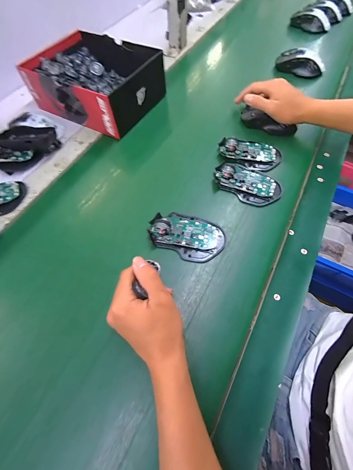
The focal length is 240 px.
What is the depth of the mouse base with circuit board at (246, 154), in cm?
44.3
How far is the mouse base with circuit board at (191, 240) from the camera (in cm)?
36.2
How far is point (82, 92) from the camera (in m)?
0.476
